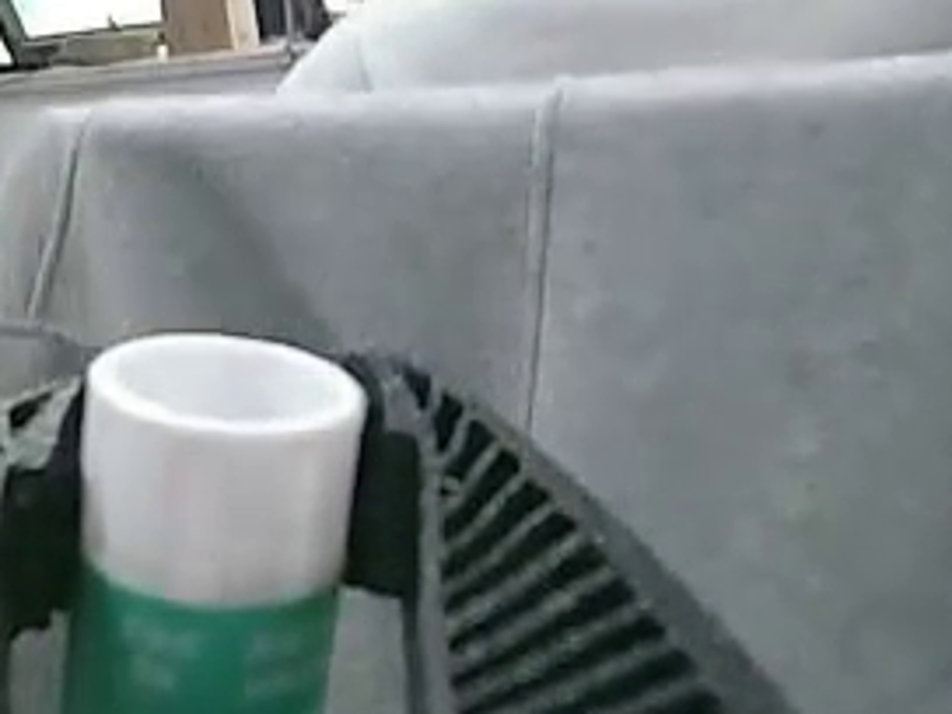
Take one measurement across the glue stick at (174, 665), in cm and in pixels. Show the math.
True size ≈ 2.0 cm
Opposite edges: (64, 656), (325, 679)
Apparent size = √((325 - 64)² + (679 - 656)²) = 262 px
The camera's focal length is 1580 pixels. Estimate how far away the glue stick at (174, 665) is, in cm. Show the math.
Depth = focal length · true size / apparent size = 1580 · 2.0 / 262 = 12.1 cm
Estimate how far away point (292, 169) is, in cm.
54.6
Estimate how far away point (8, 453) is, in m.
0.119
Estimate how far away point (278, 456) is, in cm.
11.6
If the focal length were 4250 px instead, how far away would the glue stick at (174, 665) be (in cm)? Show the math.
Depth = focal length · true size / apparent size = 4250 · 2.0 / 262 = 32.4 cm
